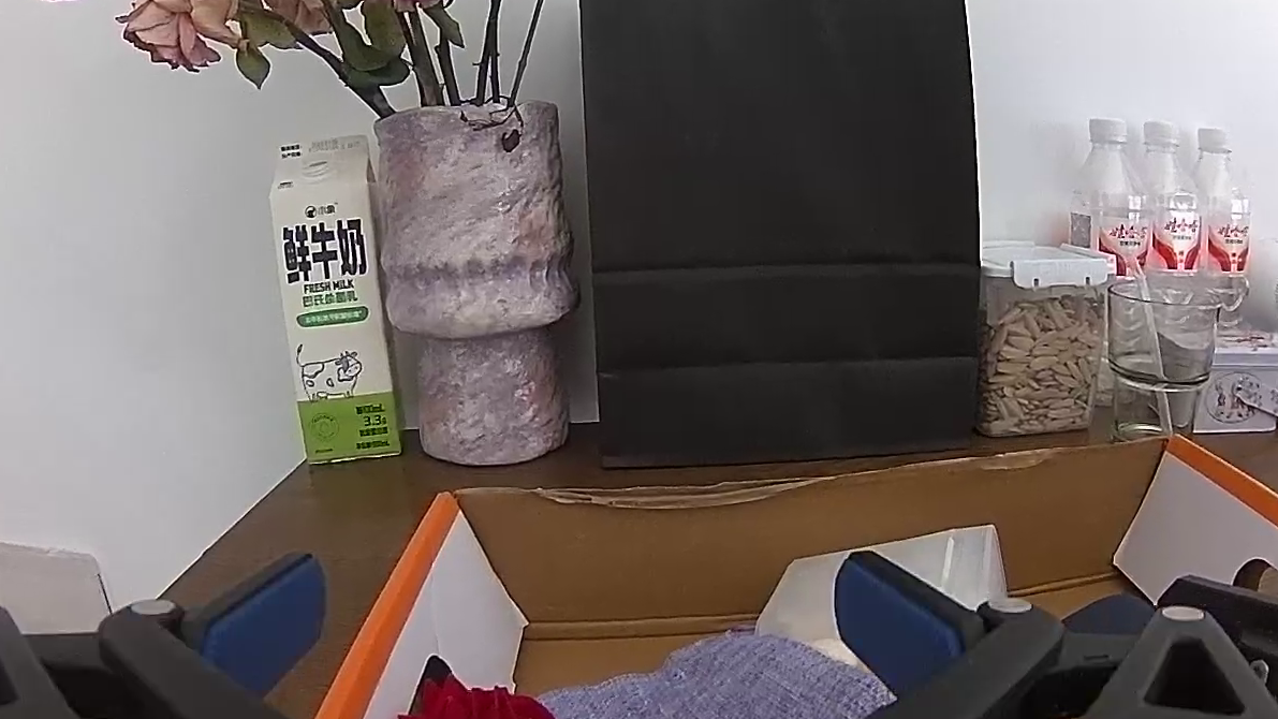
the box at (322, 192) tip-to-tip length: 232 mm
